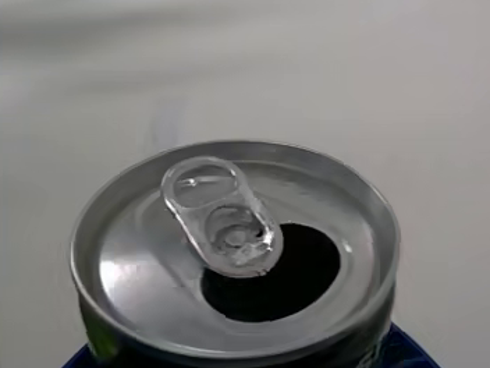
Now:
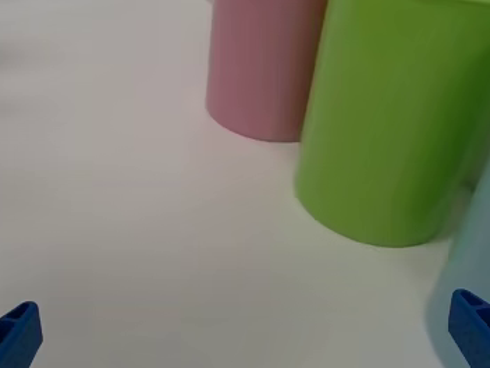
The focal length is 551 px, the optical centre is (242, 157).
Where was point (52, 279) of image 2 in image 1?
out of view
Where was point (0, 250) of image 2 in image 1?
[414, 262]
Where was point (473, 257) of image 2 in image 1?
out of view
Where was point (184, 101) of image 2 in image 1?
out of view
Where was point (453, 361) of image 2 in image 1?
out of view
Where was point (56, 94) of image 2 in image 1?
[322, 41]
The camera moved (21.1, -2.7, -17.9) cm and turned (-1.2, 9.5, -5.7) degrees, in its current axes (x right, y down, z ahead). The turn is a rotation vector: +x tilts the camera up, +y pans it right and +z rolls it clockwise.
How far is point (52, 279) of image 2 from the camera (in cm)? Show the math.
In image 1: out of view, so can't triangulate
Depth ≈ 39.6 cm
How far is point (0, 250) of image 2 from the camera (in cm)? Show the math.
In image 1: (414, 262)
Lens distortion: small
Corrected for the turn = (414, 262) rotated by (1.2, -9.5, 5.7) degrees = (307, 258)
Parallax in x = 307 - 0 = 307 px
Pixels from centre = 307 - 242 = 65 px
Depth = (focal length * move right - pixels from centre * move ahead) / parallax = (551 * 21.1 - 65 * (-17.9)) / 307 = (11626.1 - (-1163.5)) / 307 = 12789.6 / 307 = 41.7 cm
